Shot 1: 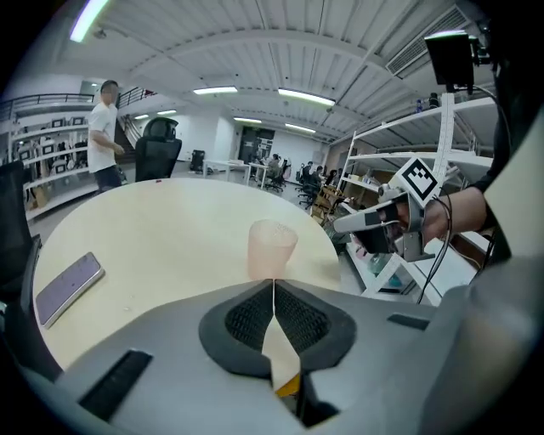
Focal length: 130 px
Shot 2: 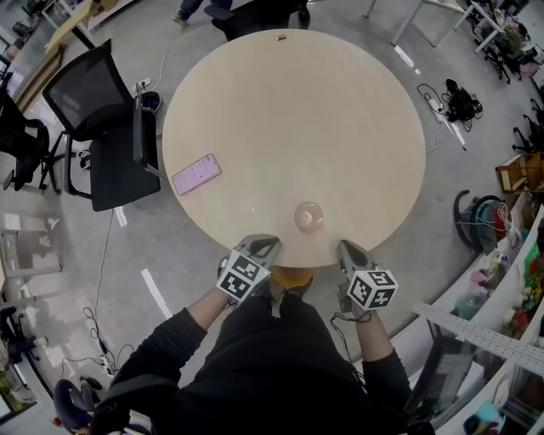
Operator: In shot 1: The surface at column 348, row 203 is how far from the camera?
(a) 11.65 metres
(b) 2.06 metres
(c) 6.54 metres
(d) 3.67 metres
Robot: (b) 2.06 metres
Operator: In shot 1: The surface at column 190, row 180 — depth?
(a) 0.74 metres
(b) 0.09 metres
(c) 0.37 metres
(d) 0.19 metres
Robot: (a) 0.74 metres
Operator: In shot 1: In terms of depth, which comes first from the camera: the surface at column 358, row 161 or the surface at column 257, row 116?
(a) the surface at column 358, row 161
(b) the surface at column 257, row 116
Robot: (a) the surface at column 358, row 161
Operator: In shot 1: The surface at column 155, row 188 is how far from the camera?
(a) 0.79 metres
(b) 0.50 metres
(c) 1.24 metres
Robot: (b) 0.50 metres
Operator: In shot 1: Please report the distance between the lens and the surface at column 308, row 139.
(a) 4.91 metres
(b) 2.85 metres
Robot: (a) 4.91 metres
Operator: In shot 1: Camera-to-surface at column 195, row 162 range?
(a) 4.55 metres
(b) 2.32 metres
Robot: (a) 4.55 metres
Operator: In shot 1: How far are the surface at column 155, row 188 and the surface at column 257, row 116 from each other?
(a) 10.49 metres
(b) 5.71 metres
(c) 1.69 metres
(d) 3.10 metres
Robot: (b) 5.71 metres
